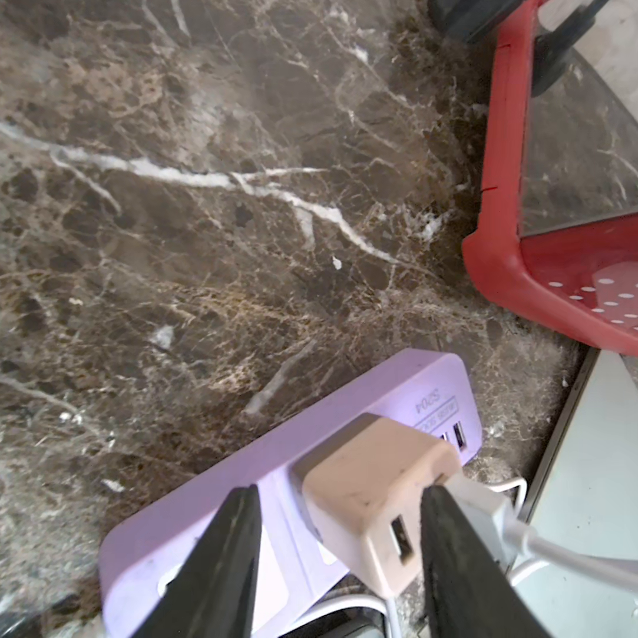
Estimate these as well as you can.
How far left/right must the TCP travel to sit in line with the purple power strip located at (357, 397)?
To line the gripper up with the purple power strip located at (357, 397), it needs to move 0.4 in right.
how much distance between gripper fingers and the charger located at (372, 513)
The charger located at (372, 513) lies roughly 0.6 in from the fingertips.
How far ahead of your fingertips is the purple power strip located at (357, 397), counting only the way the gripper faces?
In the gripper's forward direction, the gap from the tips to the purple power strip located at (357, 397) measures 2.7 in.
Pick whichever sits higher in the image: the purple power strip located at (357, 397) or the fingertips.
The purple power strip located at (357, 397) is higher in the image.
